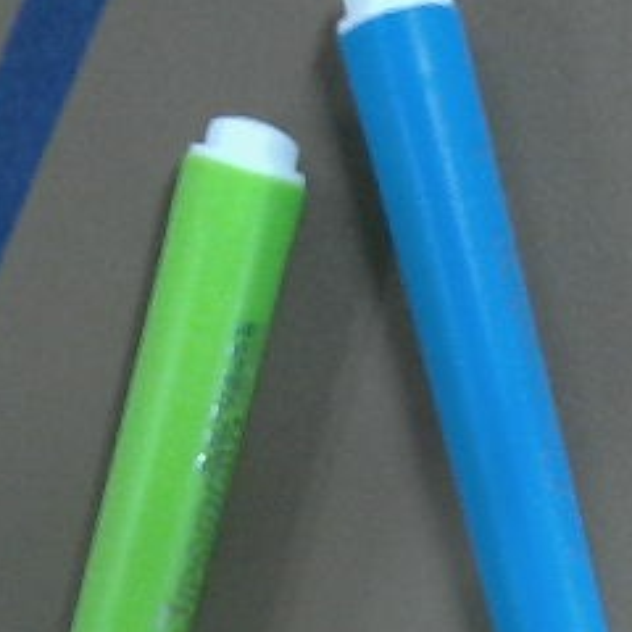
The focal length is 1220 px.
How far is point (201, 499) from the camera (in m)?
0.163
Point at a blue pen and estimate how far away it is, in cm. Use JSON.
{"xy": [398, 32], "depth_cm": 15.0}
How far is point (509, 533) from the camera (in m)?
0.160
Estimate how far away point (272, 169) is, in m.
0.157
